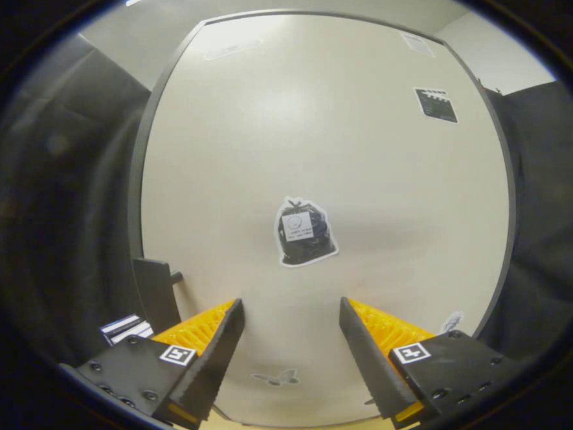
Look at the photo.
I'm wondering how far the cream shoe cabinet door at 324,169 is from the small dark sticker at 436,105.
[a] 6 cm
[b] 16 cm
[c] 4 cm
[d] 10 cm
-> [b]
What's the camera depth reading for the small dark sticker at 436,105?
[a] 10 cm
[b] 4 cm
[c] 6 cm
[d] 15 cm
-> [d]
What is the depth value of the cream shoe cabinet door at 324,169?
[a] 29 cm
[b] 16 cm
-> [b]
